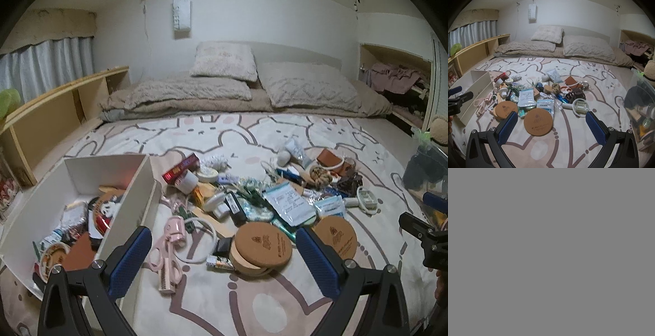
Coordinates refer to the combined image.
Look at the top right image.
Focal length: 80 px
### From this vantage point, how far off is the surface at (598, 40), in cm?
79.4 cm

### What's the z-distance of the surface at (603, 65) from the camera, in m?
0.665 m

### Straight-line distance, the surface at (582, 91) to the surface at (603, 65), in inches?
22.6 in

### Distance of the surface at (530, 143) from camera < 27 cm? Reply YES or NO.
YES

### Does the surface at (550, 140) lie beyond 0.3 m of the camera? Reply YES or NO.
NO

